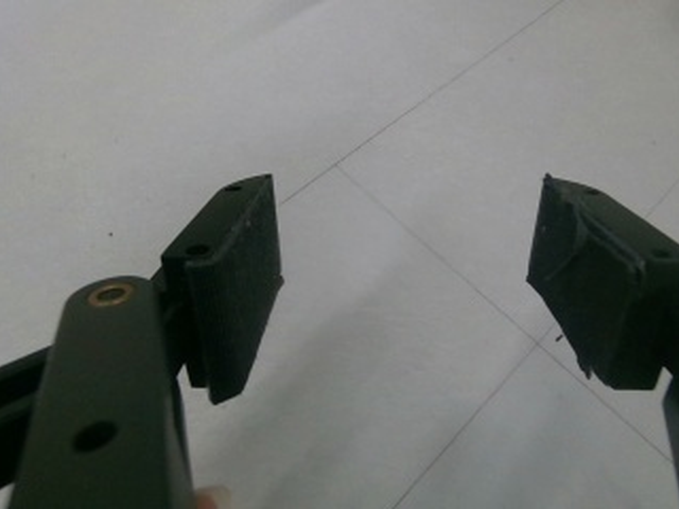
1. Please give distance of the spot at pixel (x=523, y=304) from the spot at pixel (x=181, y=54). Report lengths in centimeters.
Roughly 17.3 centimeters in a straight line.
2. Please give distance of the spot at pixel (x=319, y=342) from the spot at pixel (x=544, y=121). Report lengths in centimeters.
Roughly 12.3 centimeters in a straight line.
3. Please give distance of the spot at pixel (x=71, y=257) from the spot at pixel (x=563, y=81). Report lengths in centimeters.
Roughly 19.8 centimeters in a straight line.
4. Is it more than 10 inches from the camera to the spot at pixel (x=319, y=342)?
No.
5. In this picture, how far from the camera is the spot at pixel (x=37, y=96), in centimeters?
Roughly 19.2 centimeters.
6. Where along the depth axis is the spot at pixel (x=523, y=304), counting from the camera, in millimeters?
Its depth is about 143 millimeters.
